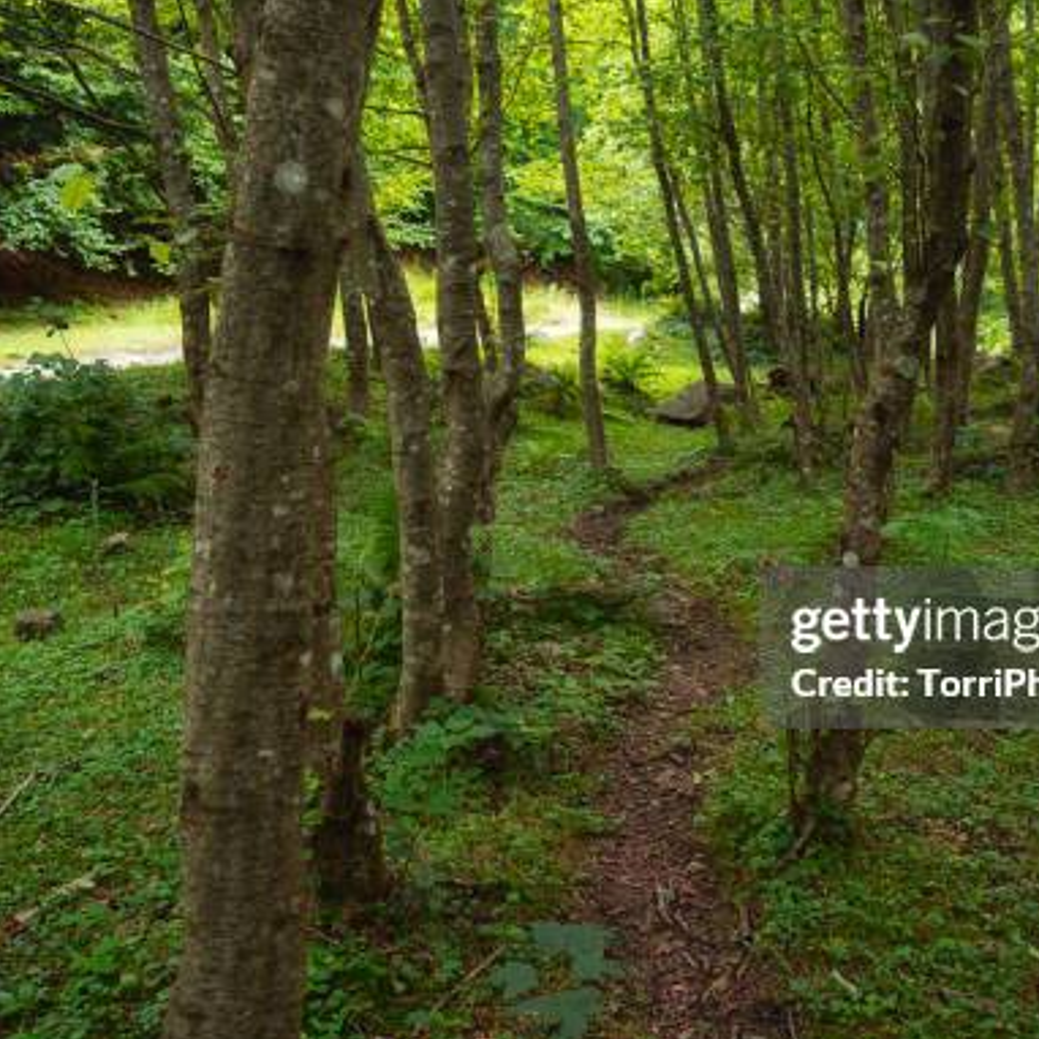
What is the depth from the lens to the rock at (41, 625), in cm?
713.3
